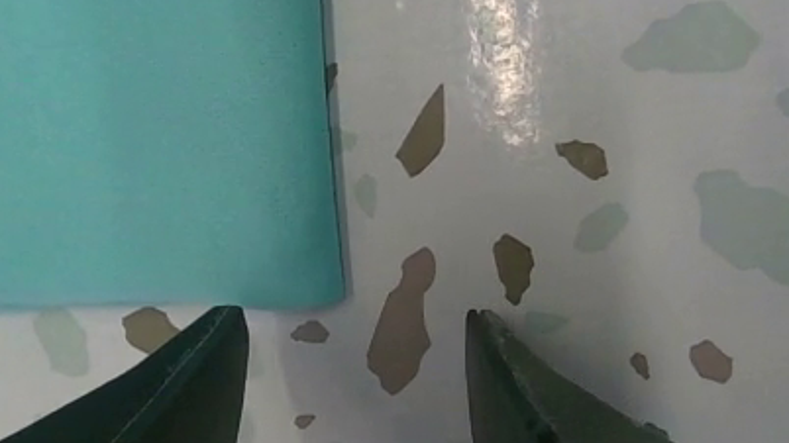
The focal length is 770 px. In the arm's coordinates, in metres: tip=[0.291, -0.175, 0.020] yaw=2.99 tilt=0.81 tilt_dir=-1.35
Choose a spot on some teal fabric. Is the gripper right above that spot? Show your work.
Teal fabric: pixel (42, 44)
Where the gripper would land: (377, 310)
Error right in the image ≈ -0.076 m
Error up in the image ≈ 0.056 m
Image right, in the arm's axes = (cos(yaw), sin(yaw)) = (cos(2.99), sin(2.99)) = (-0.989, 0.151)
Image up, in the arm's axes = (-sin(yaw), cos(yaw)) = (-0.151, -0.989)
Move = error right × image right + error up × image up = -0.076 × (-0.989, 0.151) + 0.056 × (-0.151, -0.989) = (0.067, -0.067) m
Goal = tip + move = (0.291, -0.175) + (0.067, -0.067) = (0.358, -0.242) m
Length of the move = √(0.067² + (-0.067)²) = 0.095 m
Lined up (within 0.02 m)? 0.095 ≥ 0.02, so no
